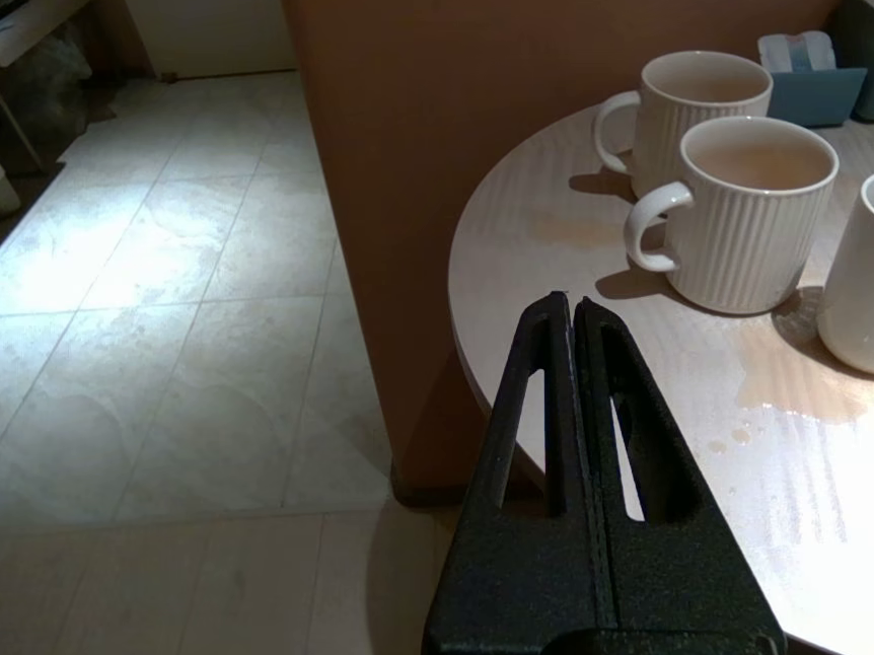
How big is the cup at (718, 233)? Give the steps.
True size: about 13.1 cm
Edge pixels: (691, 301), (765, 117)
Size in the image = sqrt((765 - 691)^2 + (301 - 117)^2) = 198 px
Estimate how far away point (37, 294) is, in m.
1.633
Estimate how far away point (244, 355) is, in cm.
148.6
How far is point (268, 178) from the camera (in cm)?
203.0
